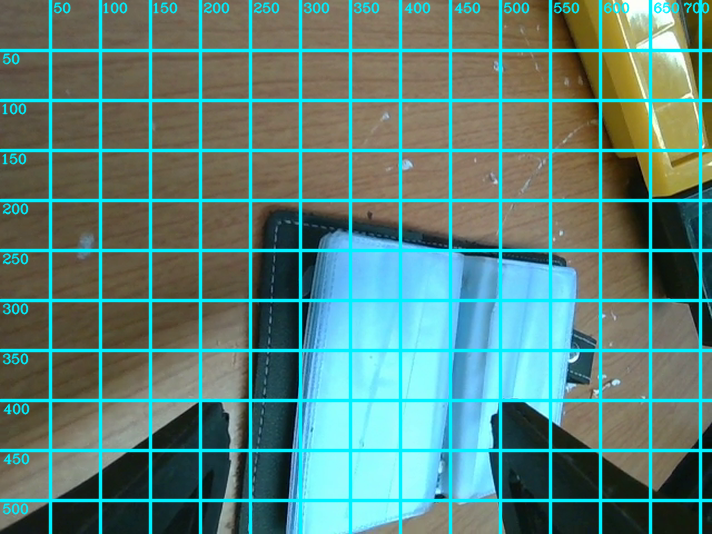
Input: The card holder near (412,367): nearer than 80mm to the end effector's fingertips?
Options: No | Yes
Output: Yes
